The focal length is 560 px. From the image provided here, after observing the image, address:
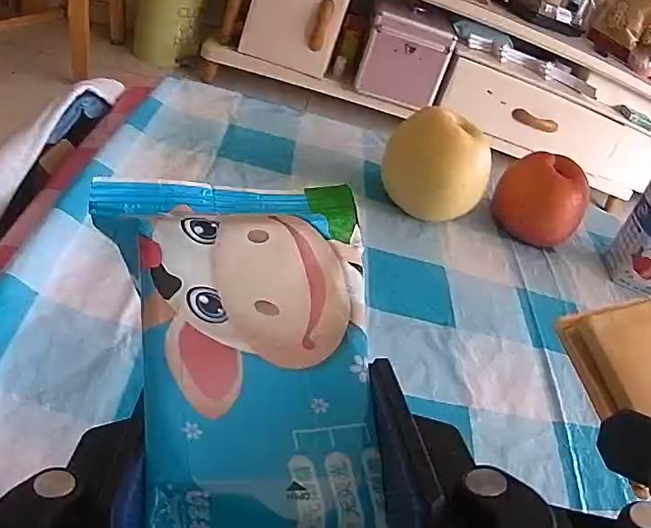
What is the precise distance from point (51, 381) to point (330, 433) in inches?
6.46

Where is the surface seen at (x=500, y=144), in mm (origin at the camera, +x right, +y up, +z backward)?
(501, 333, -1505)

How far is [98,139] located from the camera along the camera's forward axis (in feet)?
1.176

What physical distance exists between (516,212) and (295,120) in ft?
0.659

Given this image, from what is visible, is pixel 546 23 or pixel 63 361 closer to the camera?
pixel 63 361

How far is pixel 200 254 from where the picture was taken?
0.119 meters

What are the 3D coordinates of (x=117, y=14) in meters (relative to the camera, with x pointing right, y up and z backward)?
(-0.618, 0.756, -1.480)

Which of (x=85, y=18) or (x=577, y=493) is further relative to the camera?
(x=85, y=18)

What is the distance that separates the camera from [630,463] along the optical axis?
0.421 ft

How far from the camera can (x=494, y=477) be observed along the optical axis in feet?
0.268

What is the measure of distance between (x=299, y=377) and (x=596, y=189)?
5.648ft

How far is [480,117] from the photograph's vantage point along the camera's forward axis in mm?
1457

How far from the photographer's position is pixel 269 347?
11.1 centimetres

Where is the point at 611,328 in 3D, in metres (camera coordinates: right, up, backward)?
(0.088, -0.020, -0.155)

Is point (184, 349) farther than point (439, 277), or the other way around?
point (439, 277)

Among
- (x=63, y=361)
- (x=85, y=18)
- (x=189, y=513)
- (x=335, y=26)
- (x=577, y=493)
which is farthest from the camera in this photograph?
(x=335, y=26)

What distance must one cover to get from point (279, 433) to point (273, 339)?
2.1 centimetres

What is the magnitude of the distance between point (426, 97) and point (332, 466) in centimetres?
142.8

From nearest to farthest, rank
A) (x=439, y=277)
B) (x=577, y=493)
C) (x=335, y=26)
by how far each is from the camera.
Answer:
(x=577, y=493), (x=439, y=277), (x=335, y=26)

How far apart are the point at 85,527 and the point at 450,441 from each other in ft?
0.206

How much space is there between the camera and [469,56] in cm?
135.9

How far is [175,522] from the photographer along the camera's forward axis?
0.282ft

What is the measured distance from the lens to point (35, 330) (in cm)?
23.0
